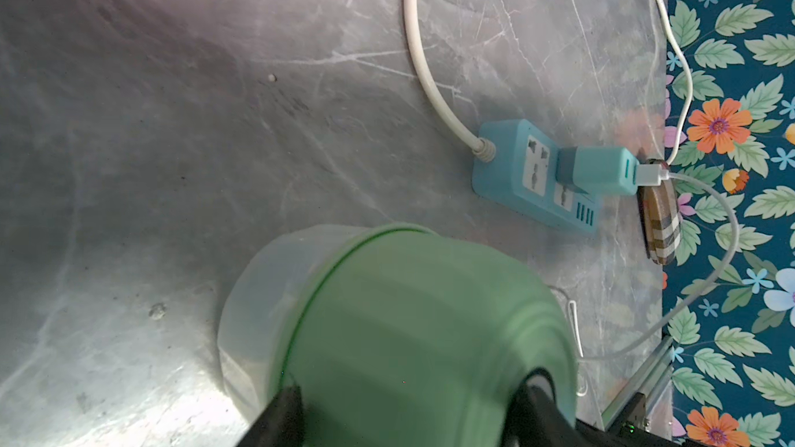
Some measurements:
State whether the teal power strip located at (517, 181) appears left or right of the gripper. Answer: Right, that's it.
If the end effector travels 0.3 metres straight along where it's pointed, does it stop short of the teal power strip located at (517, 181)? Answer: No.
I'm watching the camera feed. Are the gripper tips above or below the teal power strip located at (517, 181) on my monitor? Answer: In the picture, the gripper tips are below the teal power strip located at (517, 181).
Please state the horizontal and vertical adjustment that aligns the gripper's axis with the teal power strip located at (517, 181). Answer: You'd move 0.066 metres right and 0.023 metres down.
